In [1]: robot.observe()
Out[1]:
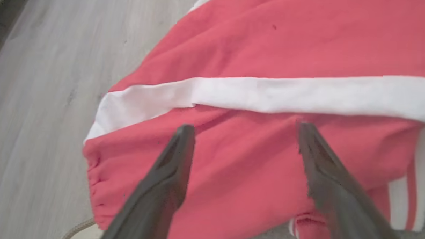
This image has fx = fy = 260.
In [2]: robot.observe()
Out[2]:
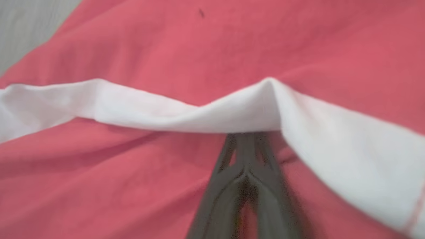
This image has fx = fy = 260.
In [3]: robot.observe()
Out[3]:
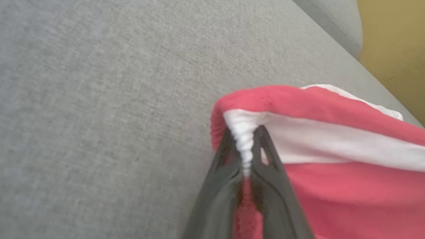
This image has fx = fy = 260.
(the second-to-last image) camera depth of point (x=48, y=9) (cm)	106.3
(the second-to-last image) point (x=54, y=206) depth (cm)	13.2
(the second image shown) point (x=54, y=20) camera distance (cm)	100.7
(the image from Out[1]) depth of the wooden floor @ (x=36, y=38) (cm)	150.7
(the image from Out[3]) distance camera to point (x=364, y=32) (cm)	64.5
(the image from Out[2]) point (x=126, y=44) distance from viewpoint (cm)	11.4
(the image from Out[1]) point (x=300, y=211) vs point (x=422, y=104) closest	point (x=422, y=104)
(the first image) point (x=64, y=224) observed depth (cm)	76.4
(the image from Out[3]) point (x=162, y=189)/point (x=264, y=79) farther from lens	point (x=264, y=79)
